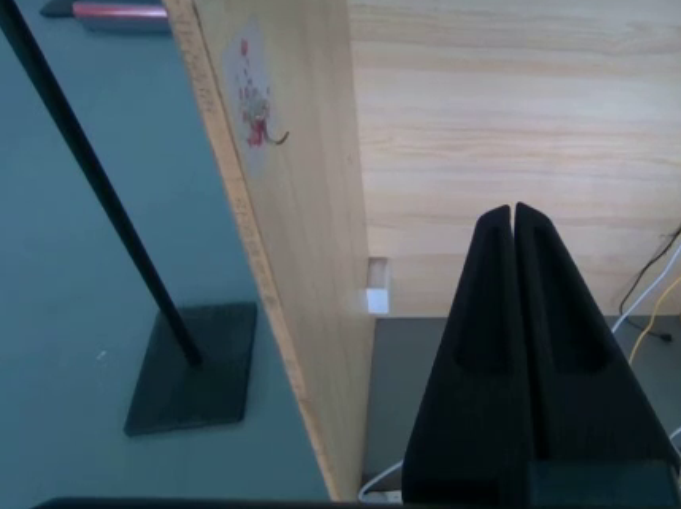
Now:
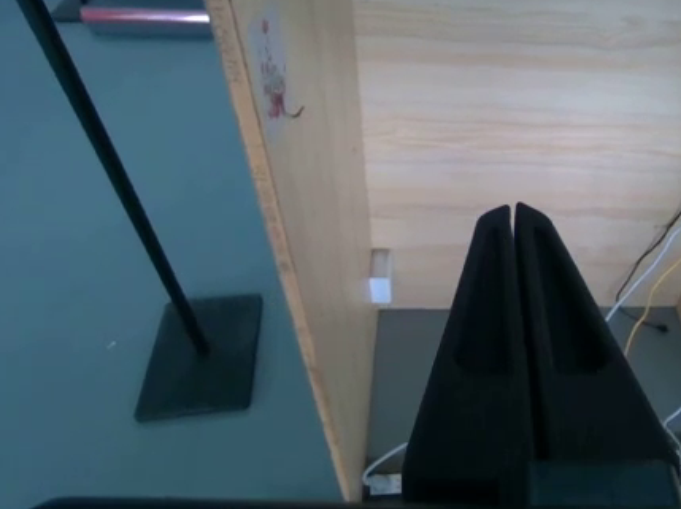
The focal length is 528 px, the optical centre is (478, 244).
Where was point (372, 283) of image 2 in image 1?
[369, 293]
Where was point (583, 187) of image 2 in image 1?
[587, 196]
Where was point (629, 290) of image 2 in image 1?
[634, 302]
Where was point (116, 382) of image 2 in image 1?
[106, 395]
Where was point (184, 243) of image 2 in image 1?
[178, 249]
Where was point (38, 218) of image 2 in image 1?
[28, 222]
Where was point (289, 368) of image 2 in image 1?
[284, 380]
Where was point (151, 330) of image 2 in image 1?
[142, 340]
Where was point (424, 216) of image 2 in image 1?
[423, 225]
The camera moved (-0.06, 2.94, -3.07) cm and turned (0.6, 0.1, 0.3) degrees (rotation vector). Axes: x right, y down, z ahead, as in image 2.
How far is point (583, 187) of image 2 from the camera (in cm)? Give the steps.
Same point in image 1: (587, 196)
Lens distortion: small
With the camera's turn undone = (587, 196) rotated by (-0.6, -0.1, -0.3) degrees = (586, 201)
Disparity in y = 201 - 187 = 14 px
Pixels from centre = 201 - 244 = -43 px
Depth = (focal length * move down - pixels from centre * move ahead) / disparity = (528 * 2.94 - (-43) * (-3.07)) / 14 = (1552.32 - 132.01) / 14 = 1420.31 / 14 = 101.5 cm
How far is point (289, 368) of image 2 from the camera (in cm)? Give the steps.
Same point in image 1: (284, 380)
Lens distortion: small
With the camera's turn undone = (284, 380) rotated by (-0.6, -0.1, -0.3) degrees = (283, 387)
Disparity in y = 387 - 368 = 19 px
Pixels from centre = 387 - 244 = 143 px
Depth = (focal length * move down - pixels from centre * move ahead) / disparity = (528 * 2.94 - 143 * (-3.07)) / 19 = (1552.32 - (-439.01)) / 19 = 1991.33 / 19 = 104.8 cm
